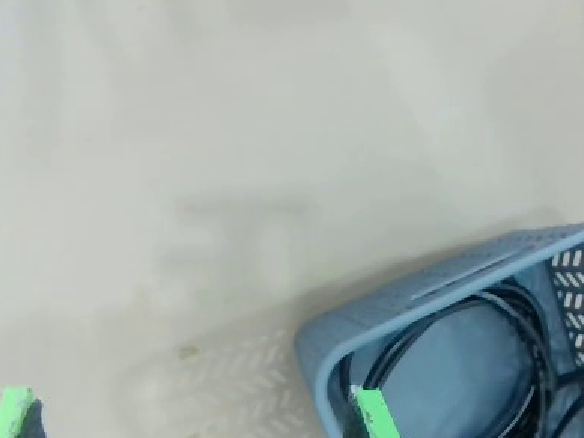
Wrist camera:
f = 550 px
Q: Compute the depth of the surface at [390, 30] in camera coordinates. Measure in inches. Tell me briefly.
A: The surface at [390, 30] has a depth from the camera of 14.3 inches.
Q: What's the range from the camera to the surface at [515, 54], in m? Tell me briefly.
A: The camera sees the surface at [515, 54] at a depth of 0.368 metres.
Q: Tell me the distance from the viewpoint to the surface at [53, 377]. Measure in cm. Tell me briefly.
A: The distance between the lens and the surface at [53, 377] is 34.0 centimetres.
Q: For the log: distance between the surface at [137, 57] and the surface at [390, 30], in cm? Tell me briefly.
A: Taking depth into account, the surface at [137, 57] and the surface at [390, 30] are 17.4 centimetres apart.
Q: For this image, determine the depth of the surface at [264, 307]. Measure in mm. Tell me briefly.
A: The surface at [264, 307] sits 351 millimetres from the camera.
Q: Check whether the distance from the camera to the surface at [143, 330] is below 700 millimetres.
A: yes
